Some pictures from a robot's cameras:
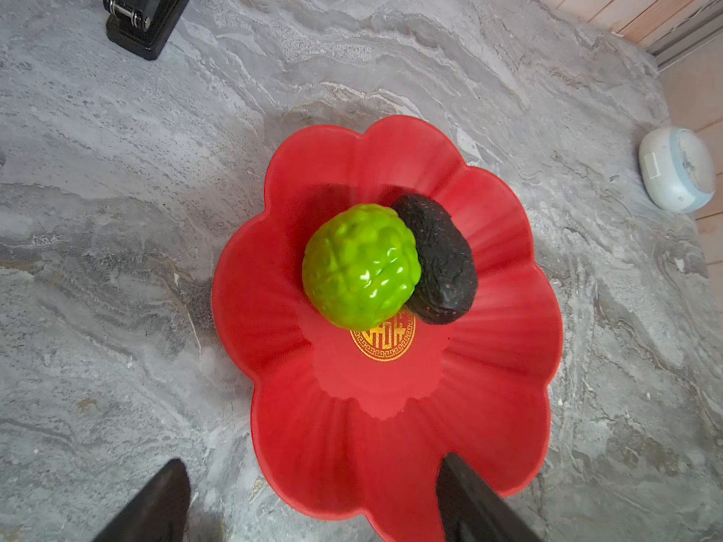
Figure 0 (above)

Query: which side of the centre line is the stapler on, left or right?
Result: Left
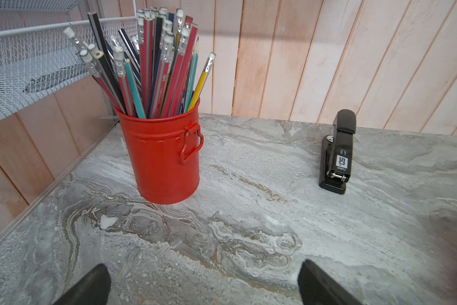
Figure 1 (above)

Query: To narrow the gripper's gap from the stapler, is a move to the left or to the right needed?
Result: Right
